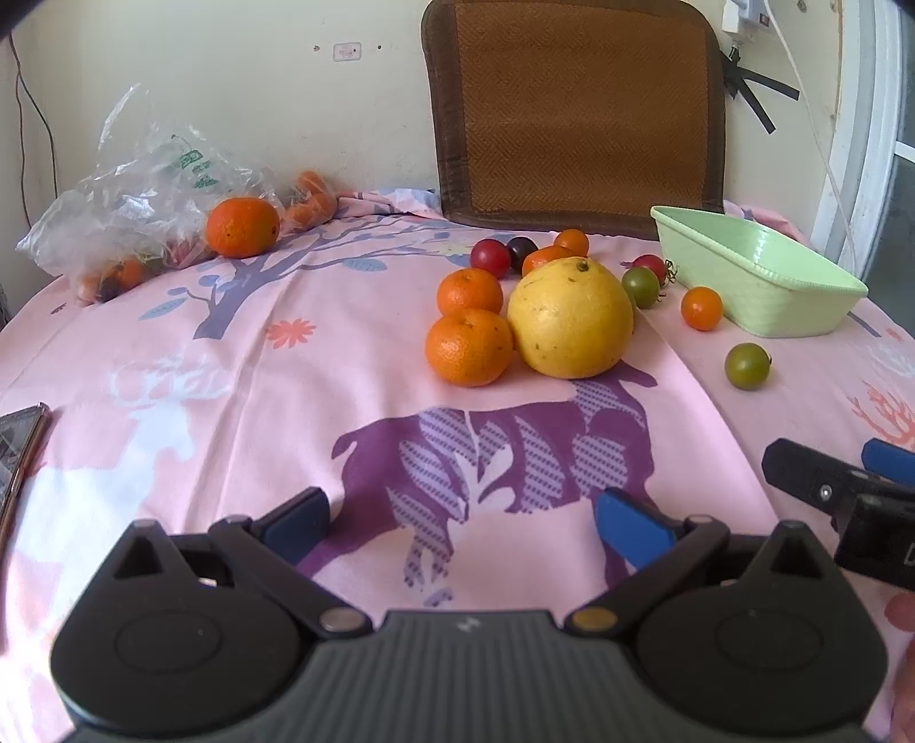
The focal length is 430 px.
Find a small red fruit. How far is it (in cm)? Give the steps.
Location: (490, 256)
Opposite edges: (473, 248), (510, 264)
Span in pixels = √((510 - 473)² + (264 - 248)²) = 40 px
Actual span ≈ 2.9 cm
Distance = focal length · actual span / span in pixels = 430 · 2.9 / 40 = 31.2 cm
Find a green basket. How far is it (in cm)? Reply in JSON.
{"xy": [776, 287], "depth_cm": 21.7}
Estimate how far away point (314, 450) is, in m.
0.171
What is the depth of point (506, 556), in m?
0.138
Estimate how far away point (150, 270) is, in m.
0.330
